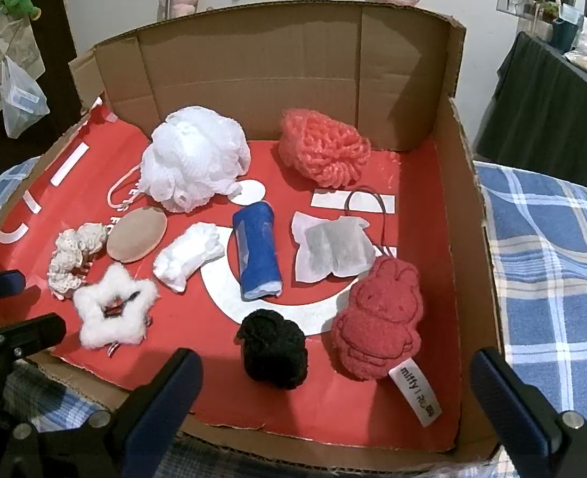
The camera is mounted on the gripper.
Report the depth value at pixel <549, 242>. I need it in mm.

196

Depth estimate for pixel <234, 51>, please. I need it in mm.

251

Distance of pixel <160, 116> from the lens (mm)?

317

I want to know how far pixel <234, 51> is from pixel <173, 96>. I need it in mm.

85

